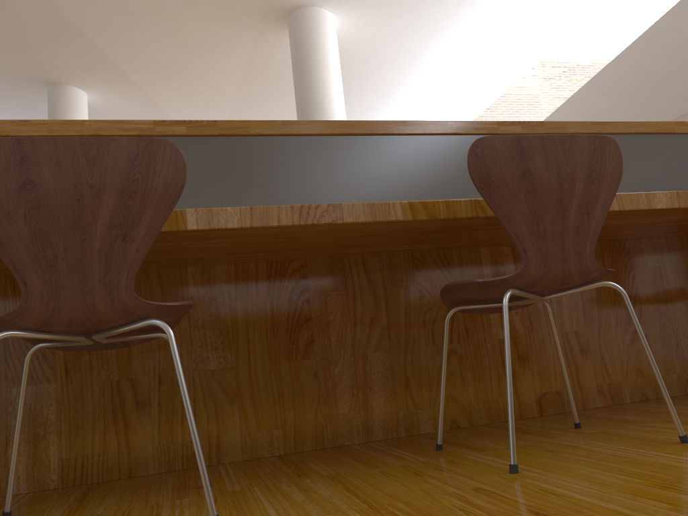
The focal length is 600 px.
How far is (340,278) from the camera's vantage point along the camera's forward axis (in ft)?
5.99

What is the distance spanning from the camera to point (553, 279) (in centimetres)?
131

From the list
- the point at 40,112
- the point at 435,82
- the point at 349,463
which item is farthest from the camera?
the point at 40,112

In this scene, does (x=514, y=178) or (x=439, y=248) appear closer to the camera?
(x=514, y=178)

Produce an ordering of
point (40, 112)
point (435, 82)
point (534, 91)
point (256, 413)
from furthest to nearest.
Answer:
1. point (40, 112)
2. point (435, 82)
3. point (534, 91)
4. point (256, 413)

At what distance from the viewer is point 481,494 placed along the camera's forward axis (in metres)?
1.01

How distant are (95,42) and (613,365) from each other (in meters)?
5.63

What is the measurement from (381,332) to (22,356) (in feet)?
3.27

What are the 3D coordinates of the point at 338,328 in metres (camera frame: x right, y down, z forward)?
(-0.02, 0.21, 1.80)

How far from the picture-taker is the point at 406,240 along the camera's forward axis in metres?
1.68

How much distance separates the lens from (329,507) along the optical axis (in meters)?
1.03

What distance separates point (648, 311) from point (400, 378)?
95cm

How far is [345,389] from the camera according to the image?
1767 mm

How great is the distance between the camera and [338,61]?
5.23 meters

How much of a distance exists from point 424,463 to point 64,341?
0.82m

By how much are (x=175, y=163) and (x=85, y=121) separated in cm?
83

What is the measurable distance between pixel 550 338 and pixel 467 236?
1.72ft

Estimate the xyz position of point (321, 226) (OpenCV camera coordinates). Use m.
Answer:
(-0.05, -0.07, 1.39)

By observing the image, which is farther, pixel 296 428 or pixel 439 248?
pixel 439 248

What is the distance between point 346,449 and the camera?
1.66 m

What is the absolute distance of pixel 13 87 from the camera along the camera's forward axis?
7.09m

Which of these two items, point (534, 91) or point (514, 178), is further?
point (534, 91)

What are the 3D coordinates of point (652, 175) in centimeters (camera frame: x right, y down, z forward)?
(117, -31, 226)
